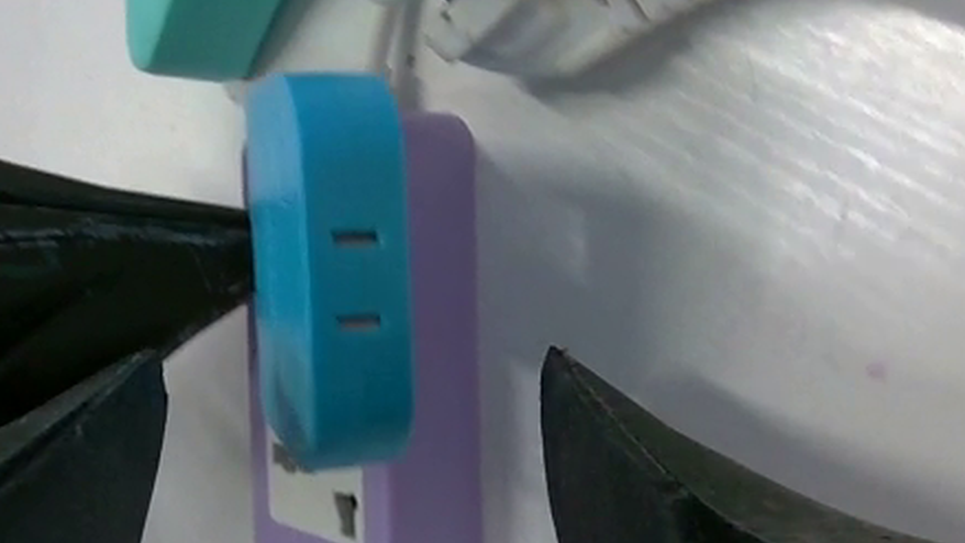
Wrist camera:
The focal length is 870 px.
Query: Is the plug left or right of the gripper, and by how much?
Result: That's 0.2 cm left.
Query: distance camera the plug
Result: About 12.9 cm from the camera.
